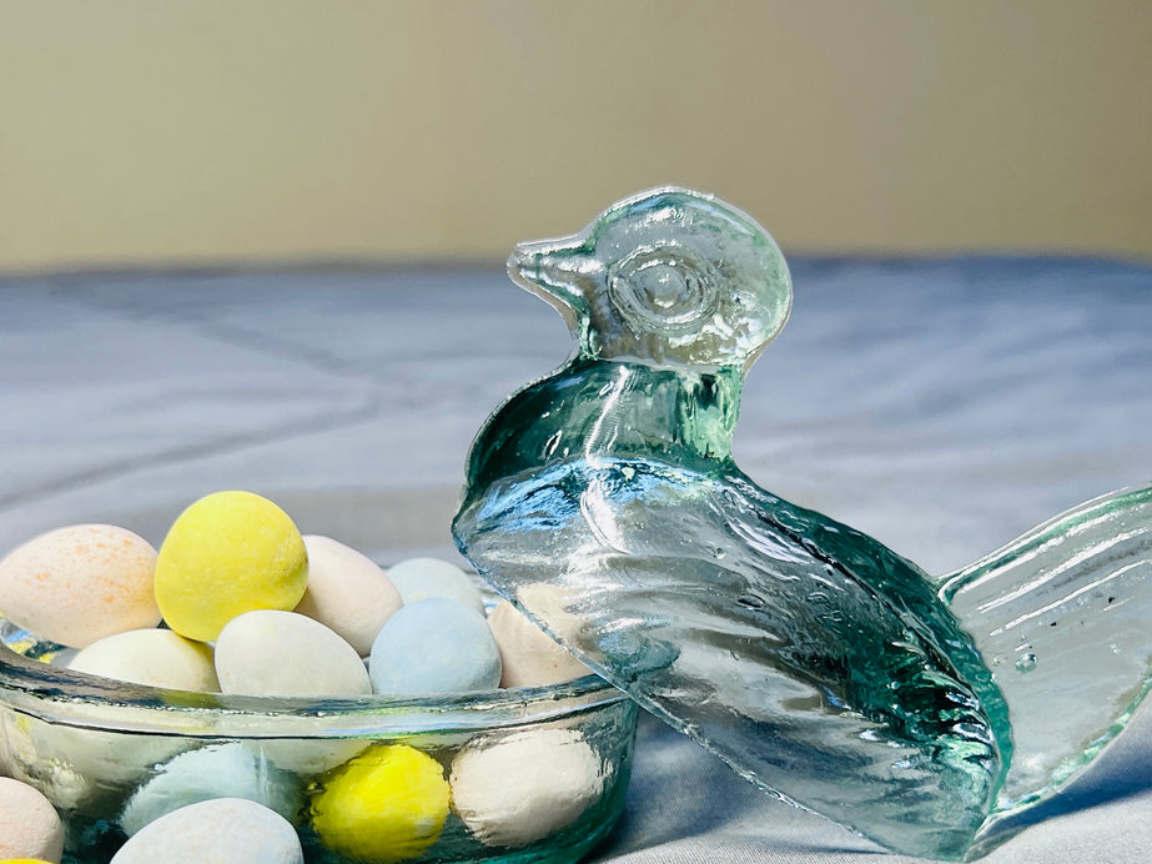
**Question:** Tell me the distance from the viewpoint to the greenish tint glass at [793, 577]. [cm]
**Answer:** 32.4cm

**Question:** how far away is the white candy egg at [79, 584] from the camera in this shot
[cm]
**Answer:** 34.5cm

